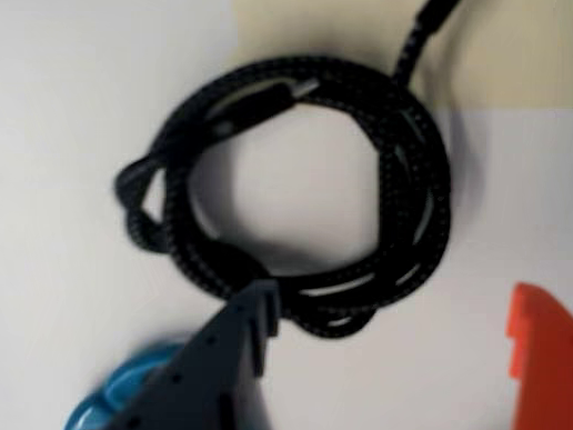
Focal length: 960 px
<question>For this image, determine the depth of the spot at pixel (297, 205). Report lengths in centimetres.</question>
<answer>26.6 cm.</answer>
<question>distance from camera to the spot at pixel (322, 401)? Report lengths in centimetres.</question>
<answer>28.5 cm.</answer>
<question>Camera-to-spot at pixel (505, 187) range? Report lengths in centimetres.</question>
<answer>26.1 cm.</answer>
